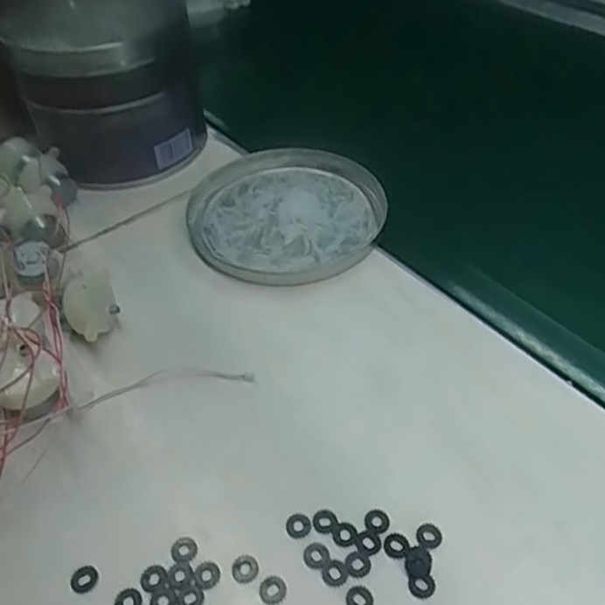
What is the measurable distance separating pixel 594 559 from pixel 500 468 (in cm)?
5.1

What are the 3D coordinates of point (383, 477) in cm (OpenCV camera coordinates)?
(3.7, 8.0, 27.6)

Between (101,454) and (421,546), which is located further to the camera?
(101,454)

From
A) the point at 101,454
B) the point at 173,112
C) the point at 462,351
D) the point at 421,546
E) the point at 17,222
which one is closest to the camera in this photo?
the point at 421,546

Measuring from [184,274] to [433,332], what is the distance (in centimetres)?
15.4

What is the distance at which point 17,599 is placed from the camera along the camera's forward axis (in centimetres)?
24.3

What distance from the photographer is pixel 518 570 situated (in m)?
0.247

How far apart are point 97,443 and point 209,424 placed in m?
0.054

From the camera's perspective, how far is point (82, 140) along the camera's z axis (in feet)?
1.477

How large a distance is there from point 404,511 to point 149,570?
11.0cm

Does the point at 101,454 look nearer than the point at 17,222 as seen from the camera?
Yes

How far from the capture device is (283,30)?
2.175 ft

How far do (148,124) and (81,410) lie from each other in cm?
23.4

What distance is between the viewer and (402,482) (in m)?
0.275

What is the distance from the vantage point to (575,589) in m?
0.241

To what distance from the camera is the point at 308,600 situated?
241 mm

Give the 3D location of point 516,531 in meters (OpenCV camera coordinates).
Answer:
(0.092, 0.098, 0.259)

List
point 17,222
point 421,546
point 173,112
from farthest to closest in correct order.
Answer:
point 173,112
point 17,222
point 421,546

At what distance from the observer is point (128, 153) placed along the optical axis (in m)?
0.504

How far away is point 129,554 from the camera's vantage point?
25.3cm

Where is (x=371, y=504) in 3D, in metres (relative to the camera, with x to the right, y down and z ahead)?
(0.030, 0.089, 0.266)

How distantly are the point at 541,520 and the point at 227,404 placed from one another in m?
0.154
